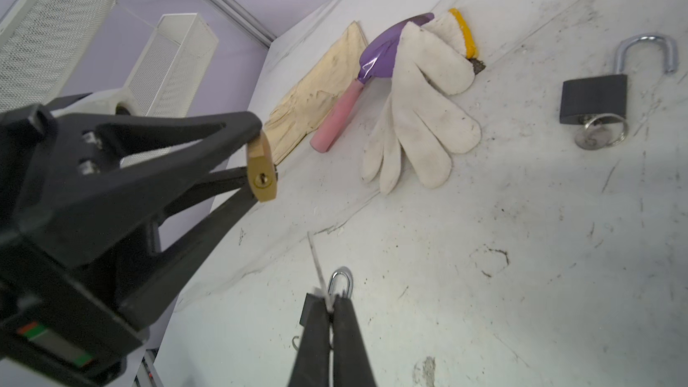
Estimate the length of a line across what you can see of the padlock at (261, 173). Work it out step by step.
Real size ≈ 2.6 cm
Opposite edges: (254, 140), (268, 201)
Apparent size = √((268 - 254)² + (201 - 140)²) = 63 px
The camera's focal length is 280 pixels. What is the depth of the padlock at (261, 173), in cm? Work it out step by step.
Depth = focal length × real size / apparent size = 280 × 2.6 / 63 = 11.6 cm
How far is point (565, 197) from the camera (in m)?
0.180
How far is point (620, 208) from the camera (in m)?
0.161
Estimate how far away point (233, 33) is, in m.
0.719
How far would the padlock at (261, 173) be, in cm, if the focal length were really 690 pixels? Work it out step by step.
Depth = focal length × real size / apparent size = 690 × 2.6 / 63 = 28.5 cm
